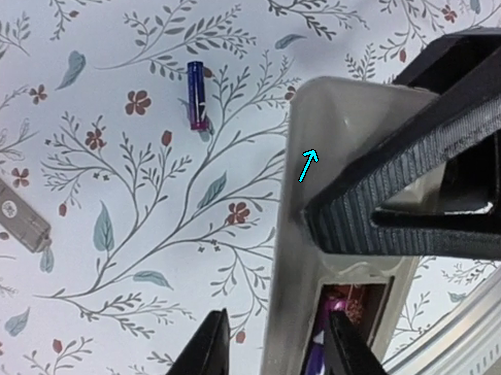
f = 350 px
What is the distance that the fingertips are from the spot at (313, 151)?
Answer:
5.2 cm
